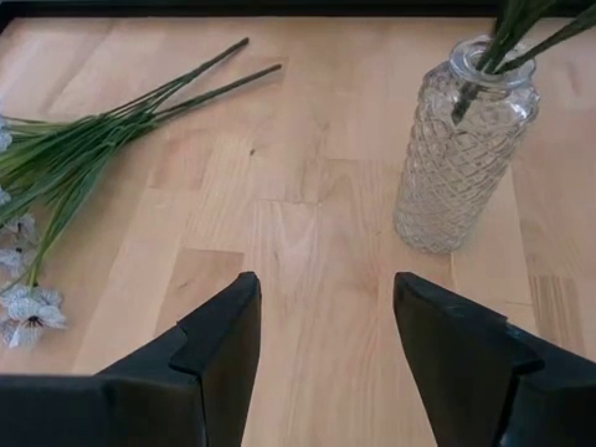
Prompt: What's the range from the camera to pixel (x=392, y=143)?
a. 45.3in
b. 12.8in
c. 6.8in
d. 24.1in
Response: b

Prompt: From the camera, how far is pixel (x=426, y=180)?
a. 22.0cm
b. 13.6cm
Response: a

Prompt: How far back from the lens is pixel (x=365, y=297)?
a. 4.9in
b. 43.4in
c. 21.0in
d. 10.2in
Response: d

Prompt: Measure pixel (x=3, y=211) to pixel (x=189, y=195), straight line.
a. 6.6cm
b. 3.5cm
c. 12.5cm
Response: c

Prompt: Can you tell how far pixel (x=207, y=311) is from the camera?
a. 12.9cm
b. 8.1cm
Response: b

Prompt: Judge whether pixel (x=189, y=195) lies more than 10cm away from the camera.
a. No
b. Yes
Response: b

